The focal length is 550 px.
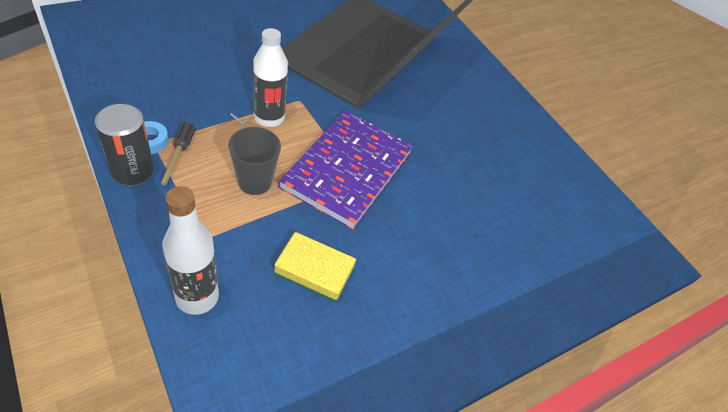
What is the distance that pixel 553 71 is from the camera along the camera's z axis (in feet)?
8.135

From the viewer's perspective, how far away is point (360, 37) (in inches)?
47.26

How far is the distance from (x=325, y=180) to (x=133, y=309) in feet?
2.864

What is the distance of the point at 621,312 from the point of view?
2.917 feet

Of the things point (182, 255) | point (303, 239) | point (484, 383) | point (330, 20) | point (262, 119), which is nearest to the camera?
point (182, 255)

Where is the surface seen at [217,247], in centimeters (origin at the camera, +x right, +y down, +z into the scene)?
(-22.3, 6.4, 84.7)

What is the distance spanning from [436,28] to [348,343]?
549 millimetres

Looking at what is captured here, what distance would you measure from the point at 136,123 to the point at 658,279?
34.57 inches

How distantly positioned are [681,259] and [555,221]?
22.8cm

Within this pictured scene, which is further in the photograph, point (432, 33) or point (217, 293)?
point (432, 33)

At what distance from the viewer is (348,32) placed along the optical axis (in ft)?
3.959

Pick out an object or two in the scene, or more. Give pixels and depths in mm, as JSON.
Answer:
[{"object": "laptop", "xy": [359, 49], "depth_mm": 1174}, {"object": "bottle", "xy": [269, 80], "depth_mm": 929}, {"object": "can", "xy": [124, 143], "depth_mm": 812}, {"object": "screwdriver", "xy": [179, 146], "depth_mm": 933}]

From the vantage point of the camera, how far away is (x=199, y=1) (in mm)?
1211

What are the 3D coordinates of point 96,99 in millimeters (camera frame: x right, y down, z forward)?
(-477, -189, 990)

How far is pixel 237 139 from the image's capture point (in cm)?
88.0

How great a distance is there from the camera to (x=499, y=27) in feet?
8.624

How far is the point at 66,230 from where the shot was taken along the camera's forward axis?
64.13 inches

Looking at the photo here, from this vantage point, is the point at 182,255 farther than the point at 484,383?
No
